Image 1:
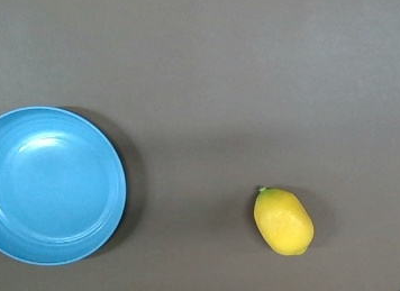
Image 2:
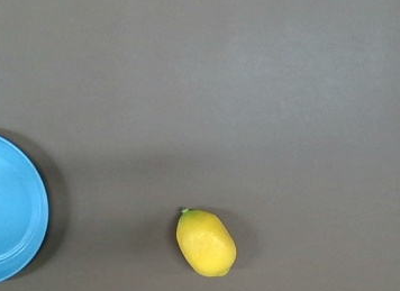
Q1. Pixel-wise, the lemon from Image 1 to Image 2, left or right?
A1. Left.

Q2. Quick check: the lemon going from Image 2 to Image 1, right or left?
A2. Right.

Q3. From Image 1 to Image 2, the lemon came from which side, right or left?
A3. Right.

